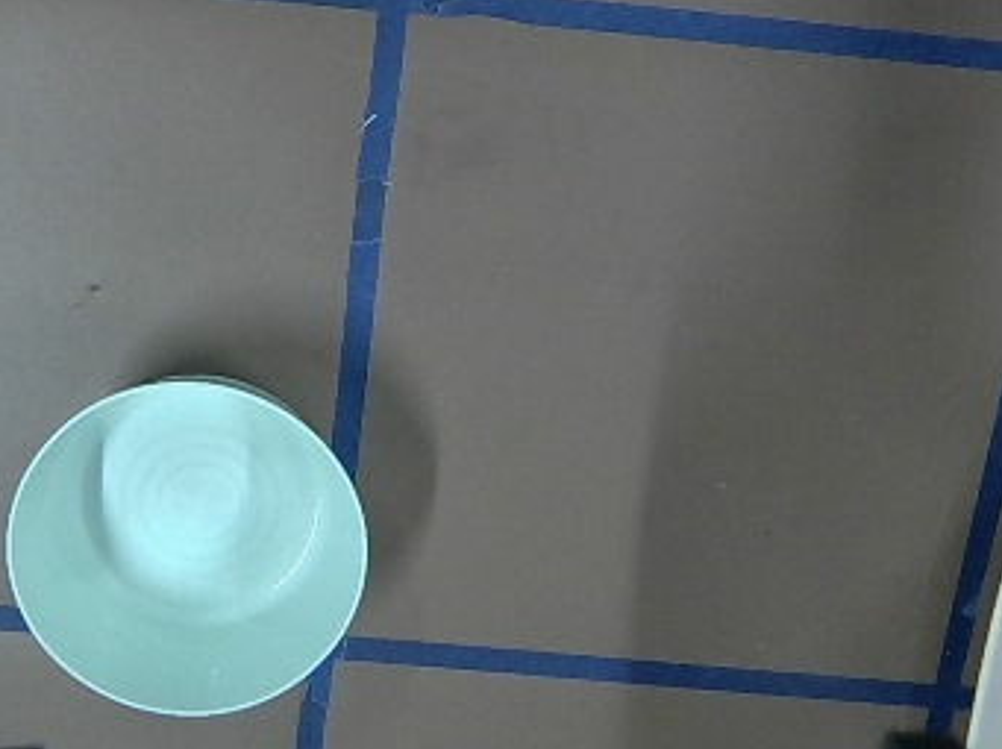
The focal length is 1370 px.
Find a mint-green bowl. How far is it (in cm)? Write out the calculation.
Pixel: (183, 544)
Endpoints: (63, 426), (309, 671)
Apparent size = sqrt((309 - 63)^2 + (671 - 426)^2) = 347 px
Actual size: about 12.0 cm
Distance from the camera = focal length * actual size / apparent size = 1370 * 12.0 / 347 = 47.4 cm
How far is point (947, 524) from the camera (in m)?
0.50
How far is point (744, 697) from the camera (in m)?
0.52
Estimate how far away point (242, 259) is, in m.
0.48
